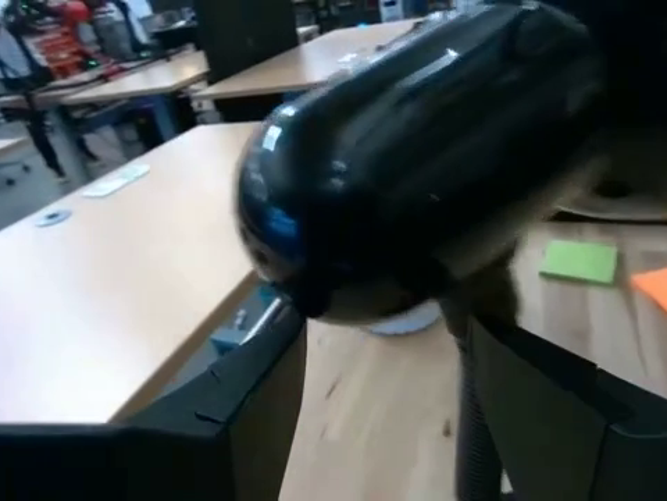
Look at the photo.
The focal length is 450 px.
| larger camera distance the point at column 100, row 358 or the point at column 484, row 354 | The point at column 100, row 358 |
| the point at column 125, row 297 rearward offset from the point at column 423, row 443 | 31.3cm |
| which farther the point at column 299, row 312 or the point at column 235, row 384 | The point at column 299, row 312 |
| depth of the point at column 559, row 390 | 6.6cm |
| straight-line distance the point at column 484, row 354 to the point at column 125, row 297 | 67.6cm |
